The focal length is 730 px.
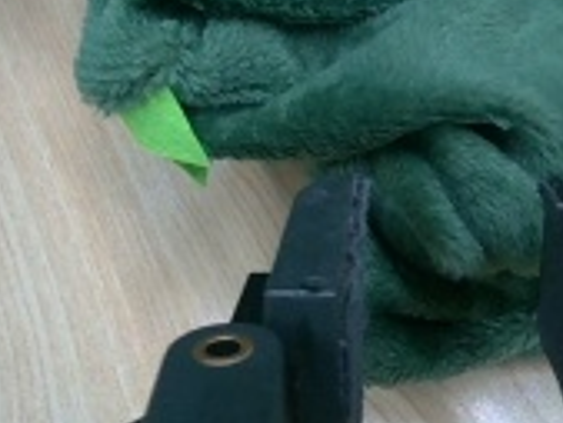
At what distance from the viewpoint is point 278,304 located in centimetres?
7.4

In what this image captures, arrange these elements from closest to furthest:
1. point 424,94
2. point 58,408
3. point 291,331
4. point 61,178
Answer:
point 291,331 < point 424,94 < point 58,408 < point 61,178

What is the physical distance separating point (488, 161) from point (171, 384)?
66 millimetres

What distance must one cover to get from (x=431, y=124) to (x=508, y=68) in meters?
0.016

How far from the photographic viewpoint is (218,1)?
0.414 feet

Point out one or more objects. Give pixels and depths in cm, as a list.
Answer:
- small bright green tag (168,134): 13.2 cm

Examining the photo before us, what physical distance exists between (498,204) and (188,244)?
79 mm

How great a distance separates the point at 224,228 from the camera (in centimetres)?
17.0

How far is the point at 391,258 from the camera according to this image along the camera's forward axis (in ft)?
0.414

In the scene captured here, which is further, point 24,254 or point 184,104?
point 24,254

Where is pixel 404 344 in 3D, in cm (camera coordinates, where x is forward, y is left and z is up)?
(13.0, -2.2, -2.4)

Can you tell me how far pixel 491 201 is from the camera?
4.41 inches

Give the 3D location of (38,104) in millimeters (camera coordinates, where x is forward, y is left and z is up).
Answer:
(189, 59, 27)

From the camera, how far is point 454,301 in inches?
4.98

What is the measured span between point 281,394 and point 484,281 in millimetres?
71

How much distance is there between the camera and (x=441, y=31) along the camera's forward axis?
0.119m

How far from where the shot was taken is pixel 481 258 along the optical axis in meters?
0.115

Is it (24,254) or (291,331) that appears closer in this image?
(291,331)
